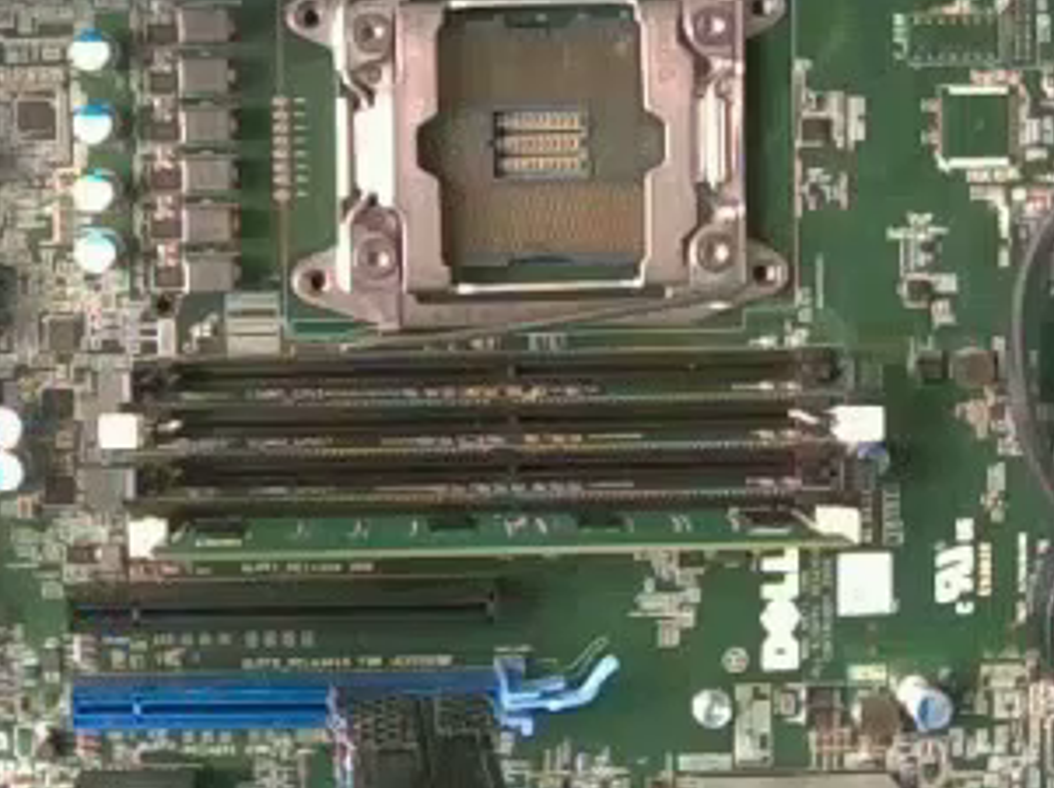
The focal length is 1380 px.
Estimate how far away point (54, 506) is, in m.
0.294
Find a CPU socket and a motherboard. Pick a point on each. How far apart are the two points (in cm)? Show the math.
CPU socket: pixel (537, 106), depth ≈ 28.9 cm
Motherboard: pixel (449, 166), depth ≈ 28.9 cm
Gap in the image plane ≈ 2.2 cm
Depth gap = 28.9 − 28.9 = 0.0 cm
Total distance = √(gap in the image plane² + depth gap²) = √(2.2² + 0.0²) = 2.2 cm
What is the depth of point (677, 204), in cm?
28.6
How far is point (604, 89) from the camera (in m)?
0.288
